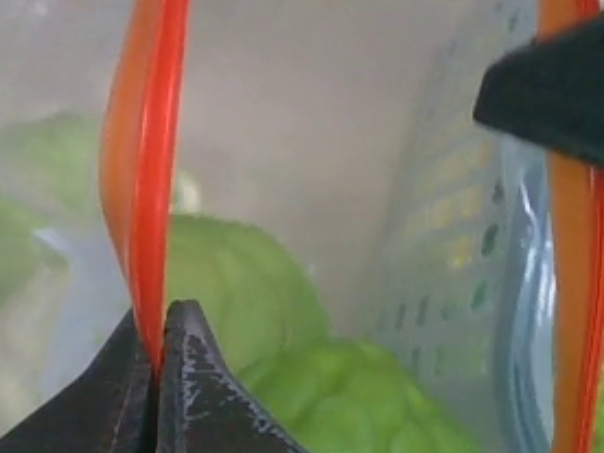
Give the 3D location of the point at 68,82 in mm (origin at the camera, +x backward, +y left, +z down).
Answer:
(-386, 109, -67)

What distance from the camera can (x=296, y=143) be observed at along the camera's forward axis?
1.434ft

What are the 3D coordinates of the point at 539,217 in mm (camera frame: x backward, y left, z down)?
(-281, -75, -3)

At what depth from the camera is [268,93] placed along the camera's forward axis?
0.436 meters

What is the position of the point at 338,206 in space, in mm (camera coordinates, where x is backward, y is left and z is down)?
(-440, -17, -10)

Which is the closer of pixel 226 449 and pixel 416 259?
pixel 226 449

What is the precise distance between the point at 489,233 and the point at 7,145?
20.6 centimetres

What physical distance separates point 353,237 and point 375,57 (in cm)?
10.1

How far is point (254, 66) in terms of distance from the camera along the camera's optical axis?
436 mm

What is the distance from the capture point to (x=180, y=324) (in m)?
0.129

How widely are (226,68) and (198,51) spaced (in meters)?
0.017

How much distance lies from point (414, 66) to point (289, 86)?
0.076 metres

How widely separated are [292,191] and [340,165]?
3.1 centimetres

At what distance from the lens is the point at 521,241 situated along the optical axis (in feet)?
0.926

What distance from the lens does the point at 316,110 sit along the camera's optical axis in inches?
17.53

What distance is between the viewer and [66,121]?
37.4 cm

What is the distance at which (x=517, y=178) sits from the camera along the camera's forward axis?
30.0 centimetres

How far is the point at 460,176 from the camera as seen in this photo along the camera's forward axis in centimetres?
38.7

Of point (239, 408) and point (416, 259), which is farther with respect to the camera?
point (416, 259)

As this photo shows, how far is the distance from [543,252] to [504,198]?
4.3 cm
